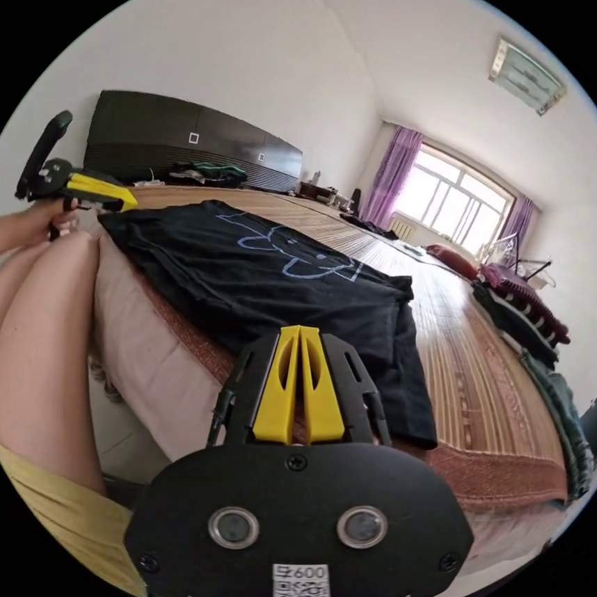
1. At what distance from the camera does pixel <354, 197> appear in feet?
15.2 feet.
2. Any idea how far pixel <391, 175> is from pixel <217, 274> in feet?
17.6 feet.
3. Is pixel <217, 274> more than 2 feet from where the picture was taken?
No.
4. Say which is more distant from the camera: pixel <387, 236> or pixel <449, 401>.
Pixel <387, 236>.
